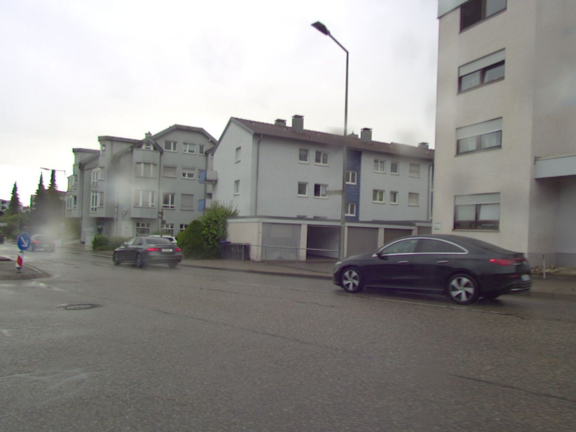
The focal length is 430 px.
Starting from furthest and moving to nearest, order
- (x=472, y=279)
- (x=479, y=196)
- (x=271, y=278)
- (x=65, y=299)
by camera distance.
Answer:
(x=479, y=196)
(x=271, y=278)
(x=65, y=299)
(x=472, y=279)

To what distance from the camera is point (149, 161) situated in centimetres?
4505

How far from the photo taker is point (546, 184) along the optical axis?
16443 millimetres

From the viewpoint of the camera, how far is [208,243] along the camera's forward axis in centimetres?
2807

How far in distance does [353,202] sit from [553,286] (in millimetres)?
29053

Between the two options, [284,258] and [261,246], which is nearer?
[261,246]

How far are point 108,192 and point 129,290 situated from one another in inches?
1621

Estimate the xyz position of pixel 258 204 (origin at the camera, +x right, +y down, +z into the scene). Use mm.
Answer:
(-2234, -832, 32637)

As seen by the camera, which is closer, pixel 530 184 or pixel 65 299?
pixel 65 299

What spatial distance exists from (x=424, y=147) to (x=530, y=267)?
42.8m

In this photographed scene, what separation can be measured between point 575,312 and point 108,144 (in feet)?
163

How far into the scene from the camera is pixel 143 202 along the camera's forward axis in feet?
147

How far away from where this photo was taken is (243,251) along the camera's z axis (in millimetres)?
22856

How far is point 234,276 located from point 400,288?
7465mm

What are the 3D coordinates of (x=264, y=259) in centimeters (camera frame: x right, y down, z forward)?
(-129, 228, 2329)

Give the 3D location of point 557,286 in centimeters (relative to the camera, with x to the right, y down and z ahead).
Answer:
(484, 124, 760)

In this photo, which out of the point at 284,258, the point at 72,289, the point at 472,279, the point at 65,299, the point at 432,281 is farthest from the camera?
the point at 284,258

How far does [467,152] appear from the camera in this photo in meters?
18.9

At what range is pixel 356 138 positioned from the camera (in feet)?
142

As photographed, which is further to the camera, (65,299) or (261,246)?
(261,246)

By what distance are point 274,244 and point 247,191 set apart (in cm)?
1017

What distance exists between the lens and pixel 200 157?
1914 inches

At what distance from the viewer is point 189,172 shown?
48.1m
